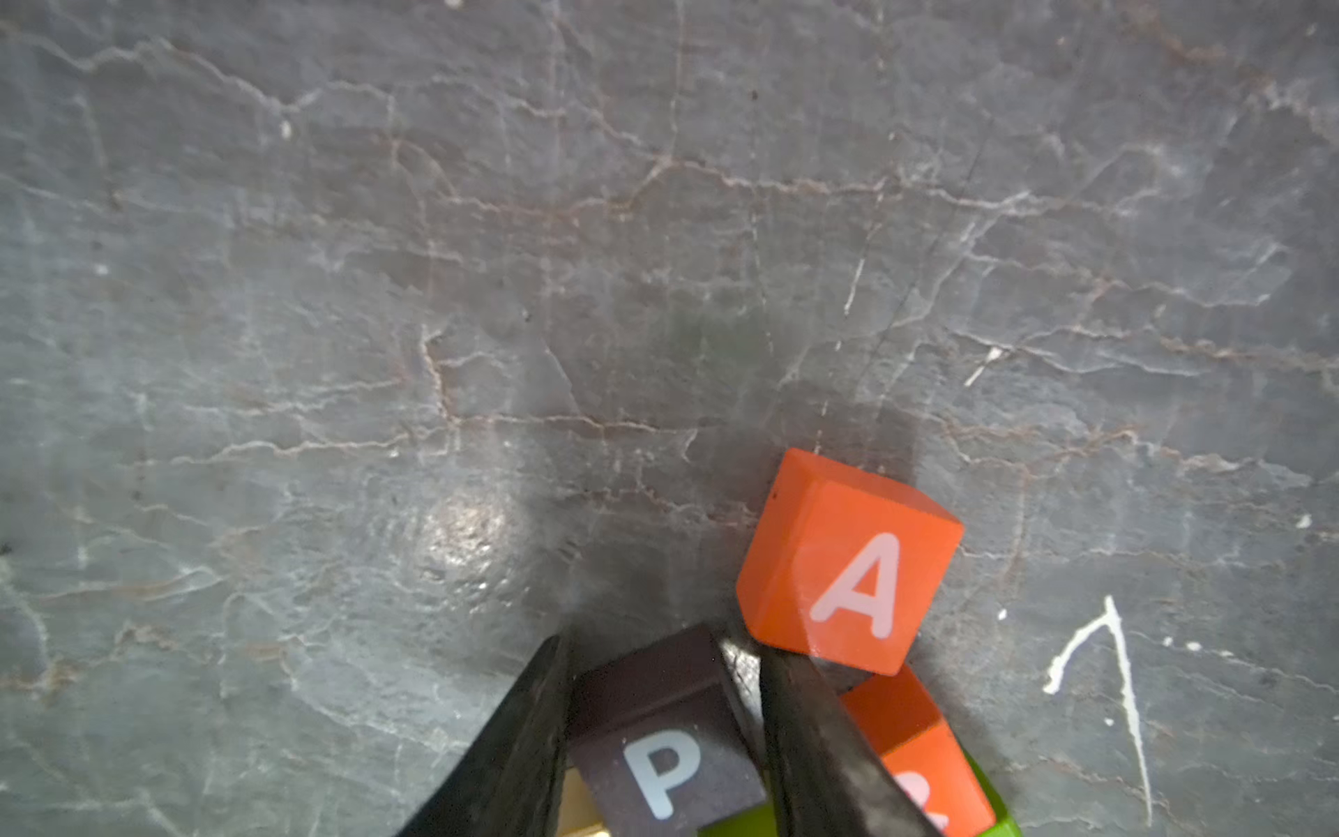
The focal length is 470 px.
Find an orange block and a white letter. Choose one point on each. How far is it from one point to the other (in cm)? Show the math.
Orange block: at (853, 547), depth ≈ 7.8 cm
White letter: at (671, 739), depth ≈ 8.3 cm
Offset across the image ≈ 4.5 cm
Depth offset = 8.3 − 7.8 = 0.5 cm
Distance = √(offset across the image² + depth offset²) = √(4.5² + 0.5²) = 4.5 cm
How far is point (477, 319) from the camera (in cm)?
7.9
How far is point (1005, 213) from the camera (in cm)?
8.3
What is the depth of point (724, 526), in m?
0.09
